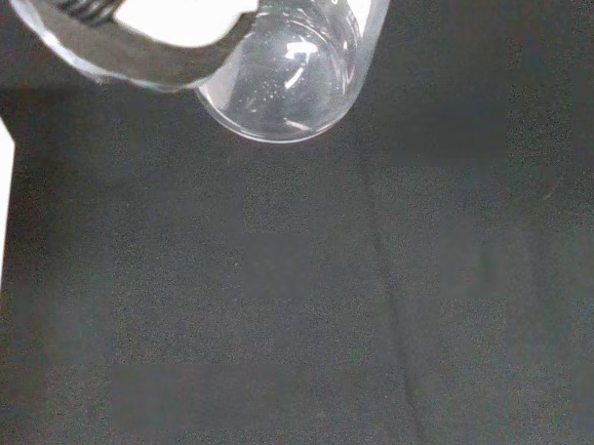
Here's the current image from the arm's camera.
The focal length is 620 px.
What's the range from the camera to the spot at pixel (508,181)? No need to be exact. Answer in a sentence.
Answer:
From the lens, the spot at pixel (508,181) is about 0.42 m away.
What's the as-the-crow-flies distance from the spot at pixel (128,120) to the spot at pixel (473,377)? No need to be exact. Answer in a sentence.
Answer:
The direct distance between the spot at pixel (128,120) and the spot at pixel (473,377) works out to 0.27 m.
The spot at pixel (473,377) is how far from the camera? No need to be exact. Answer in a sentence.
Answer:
The photo places the spot at pixel (473,377) at a depth of 0.36 m.
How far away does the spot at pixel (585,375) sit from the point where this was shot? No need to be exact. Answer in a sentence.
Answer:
The camera sees the spot at pixel (585,375) at a depth of 0.37 m.
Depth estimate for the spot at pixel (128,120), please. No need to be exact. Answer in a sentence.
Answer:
In camera coordinates, the spot at pixel (128,120) has a depth of 0.42 m.
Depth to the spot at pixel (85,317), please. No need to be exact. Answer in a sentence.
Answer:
The scene depth at the spot at pixel (85,317) is 0.35 m.
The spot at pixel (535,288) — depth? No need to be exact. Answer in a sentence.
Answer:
The distance between the lens and the spot at pixel (535,288) is 0.39 m.
